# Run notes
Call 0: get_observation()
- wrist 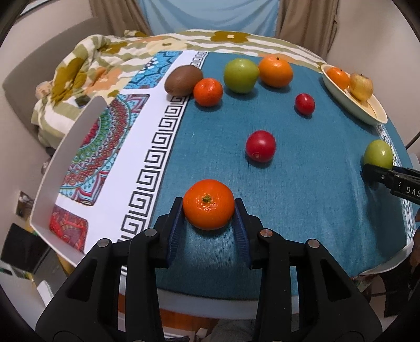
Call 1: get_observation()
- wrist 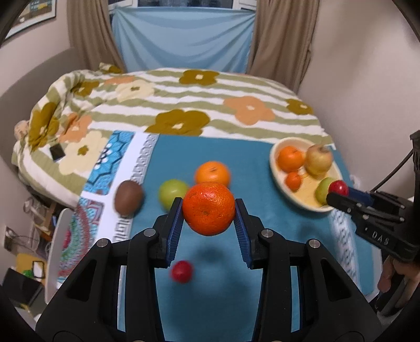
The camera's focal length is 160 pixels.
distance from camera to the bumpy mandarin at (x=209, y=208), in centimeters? 9.7 cm
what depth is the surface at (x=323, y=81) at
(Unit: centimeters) 89.0 cm
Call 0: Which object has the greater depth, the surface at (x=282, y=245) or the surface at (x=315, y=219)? the surface at (x=315, y=219)
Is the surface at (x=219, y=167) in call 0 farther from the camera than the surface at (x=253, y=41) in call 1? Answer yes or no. no
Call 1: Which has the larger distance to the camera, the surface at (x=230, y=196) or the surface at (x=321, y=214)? the surface at (x=321, y=214)
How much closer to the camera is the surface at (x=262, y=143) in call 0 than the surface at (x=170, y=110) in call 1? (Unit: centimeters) 61.4 cm
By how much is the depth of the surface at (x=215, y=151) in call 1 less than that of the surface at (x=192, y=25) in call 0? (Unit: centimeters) 75.5 cm
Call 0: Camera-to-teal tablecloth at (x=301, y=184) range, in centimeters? 14.5 cm
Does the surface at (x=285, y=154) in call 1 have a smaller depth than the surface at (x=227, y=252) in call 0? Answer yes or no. no
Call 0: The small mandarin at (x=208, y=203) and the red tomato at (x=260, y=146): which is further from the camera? the red tomato
